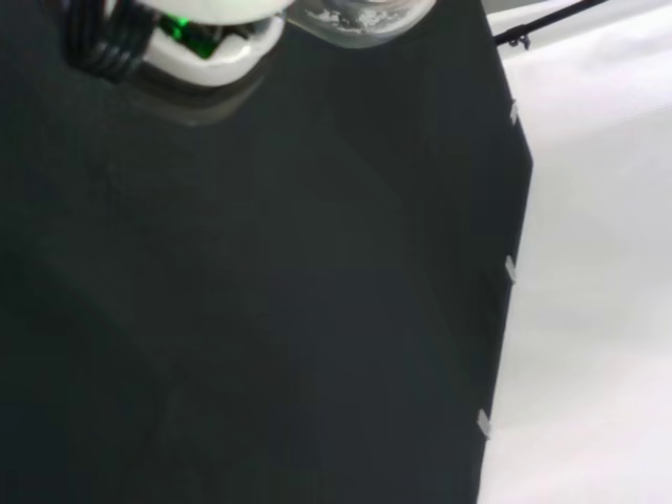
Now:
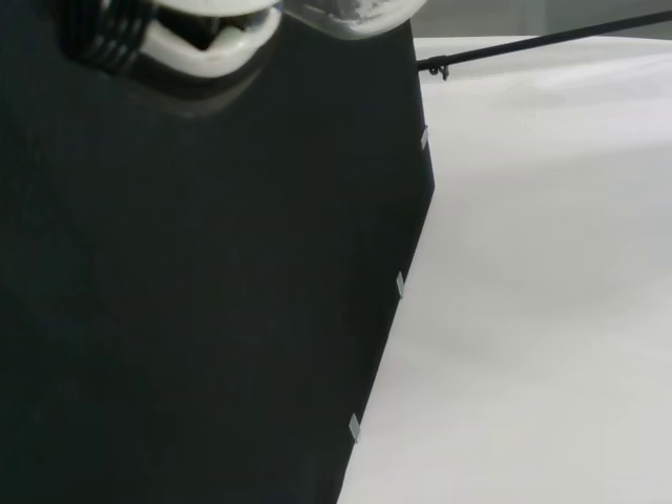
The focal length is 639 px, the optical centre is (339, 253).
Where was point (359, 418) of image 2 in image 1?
[488, 414]
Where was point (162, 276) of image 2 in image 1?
[261, 292]
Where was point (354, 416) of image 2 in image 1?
[482, 412]
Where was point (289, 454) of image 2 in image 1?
[418, 458]
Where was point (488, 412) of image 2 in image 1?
[629, 392]
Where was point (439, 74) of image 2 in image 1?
[520, 44]
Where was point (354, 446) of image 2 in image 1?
[486, 442]
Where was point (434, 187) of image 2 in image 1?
[532, 163]
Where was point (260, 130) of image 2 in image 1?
[338, 132]
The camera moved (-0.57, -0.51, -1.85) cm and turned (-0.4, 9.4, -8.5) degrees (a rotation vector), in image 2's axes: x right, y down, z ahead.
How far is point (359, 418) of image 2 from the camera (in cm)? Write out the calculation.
In image 1: (488, 414)
Lens distortion: small
With the camera's turn undone = (488, 414) rotated by (0.4, -9.4, 8.5) degrees = (357, 418)
Shift in x = 357 - 359 = -2 px, too small to triangulate
Estimated depth: about 88.1 cm
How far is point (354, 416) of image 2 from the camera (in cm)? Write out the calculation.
In image 1: (482, 412)
Lens distortion: small
With the camera's turn undone = (482, 412) rotated by (0.4, -9.4, 8.5) degrees = (351, 416)
Shift in x = 351 - 354 = -3 px, too small to triangulate
Estimated depth: about 85.9 cm
